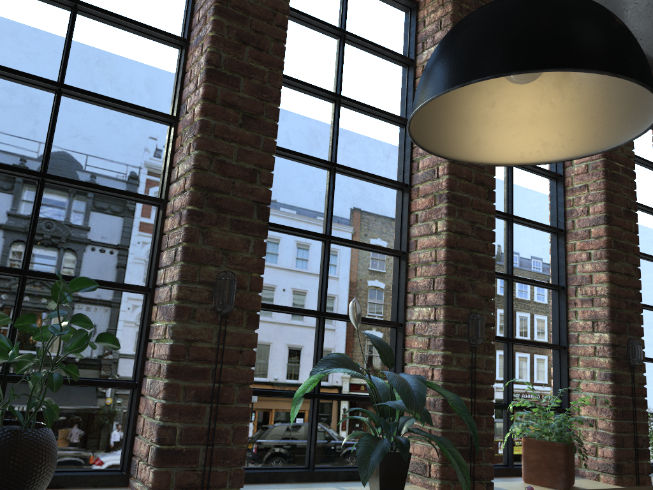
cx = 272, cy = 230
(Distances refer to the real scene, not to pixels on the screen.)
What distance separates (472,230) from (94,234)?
167 centimetres

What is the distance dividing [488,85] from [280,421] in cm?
151

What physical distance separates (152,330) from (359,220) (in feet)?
3.71

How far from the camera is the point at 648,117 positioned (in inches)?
48.8

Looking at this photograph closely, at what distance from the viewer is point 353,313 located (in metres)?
2.28

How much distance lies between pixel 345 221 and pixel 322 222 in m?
0.13

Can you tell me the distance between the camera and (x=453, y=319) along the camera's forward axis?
245 cm

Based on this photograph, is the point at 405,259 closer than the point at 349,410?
No

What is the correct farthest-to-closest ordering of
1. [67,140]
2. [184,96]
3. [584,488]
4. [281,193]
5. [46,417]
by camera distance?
[584,488] > [281,193] > [184,96] > [67,140] > [46,417]

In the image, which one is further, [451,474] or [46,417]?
[451,474]

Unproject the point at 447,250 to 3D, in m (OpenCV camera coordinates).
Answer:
(0.77, 0.09, 2.50)

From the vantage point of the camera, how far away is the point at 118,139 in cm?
214

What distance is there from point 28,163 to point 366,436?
5.21ft

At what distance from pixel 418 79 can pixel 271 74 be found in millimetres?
1053

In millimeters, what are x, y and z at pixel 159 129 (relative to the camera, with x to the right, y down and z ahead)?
(-450, -398, 2223)

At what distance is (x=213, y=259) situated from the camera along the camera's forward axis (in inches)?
76.3

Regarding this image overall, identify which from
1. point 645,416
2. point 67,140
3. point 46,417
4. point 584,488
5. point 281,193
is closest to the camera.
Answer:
point 46,417

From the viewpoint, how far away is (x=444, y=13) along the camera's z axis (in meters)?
2.81

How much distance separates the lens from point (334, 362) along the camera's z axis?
6.77ft

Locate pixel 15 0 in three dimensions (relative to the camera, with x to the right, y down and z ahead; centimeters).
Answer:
(-93, -83, 203)

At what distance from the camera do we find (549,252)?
10.8 feet

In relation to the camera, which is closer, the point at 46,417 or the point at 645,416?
the point at 46,417

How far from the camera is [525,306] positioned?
123 inches
